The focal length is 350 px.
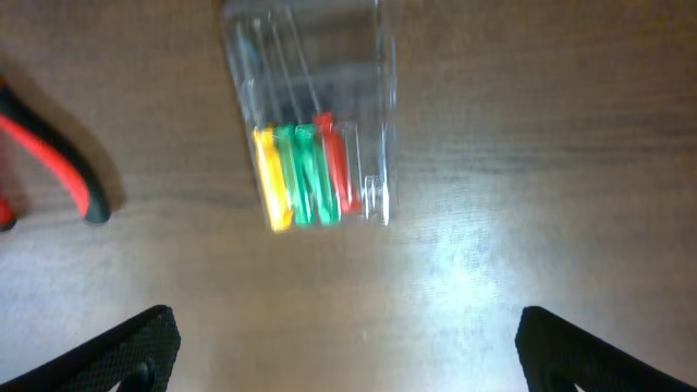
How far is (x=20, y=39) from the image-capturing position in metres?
0.165

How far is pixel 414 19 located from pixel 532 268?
0.561 feet

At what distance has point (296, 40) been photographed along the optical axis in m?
0.166

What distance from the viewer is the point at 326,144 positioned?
0.182 metres

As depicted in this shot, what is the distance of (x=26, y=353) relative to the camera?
10.27 inches

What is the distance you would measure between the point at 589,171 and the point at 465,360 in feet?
0.539

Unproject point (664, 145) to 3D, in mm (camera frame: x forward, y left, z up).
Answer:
(192, -175, 27)

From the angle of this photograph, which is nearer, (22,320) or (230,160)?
(230,160)

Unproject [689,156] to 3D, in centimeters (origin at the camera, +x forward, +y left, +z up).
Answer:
(19.5, -19.2, 2.1)

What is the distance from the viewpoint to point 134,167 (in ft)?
0.639

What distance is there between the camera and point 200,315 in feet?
0.804

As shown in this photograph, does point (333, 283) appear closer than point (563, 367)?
No

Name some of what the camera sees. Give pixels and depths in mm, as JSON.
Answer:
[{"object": "case", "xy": [310, 130], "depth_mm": 177}]

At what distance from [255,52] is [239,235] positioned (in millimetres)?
106

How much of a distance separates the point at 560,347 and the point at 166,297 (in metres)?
0.236

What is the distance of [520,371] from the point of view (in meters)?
0.276

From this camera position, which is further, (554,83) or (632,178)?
(632,178)

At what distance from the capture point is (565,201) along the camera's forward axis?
20.7 cm
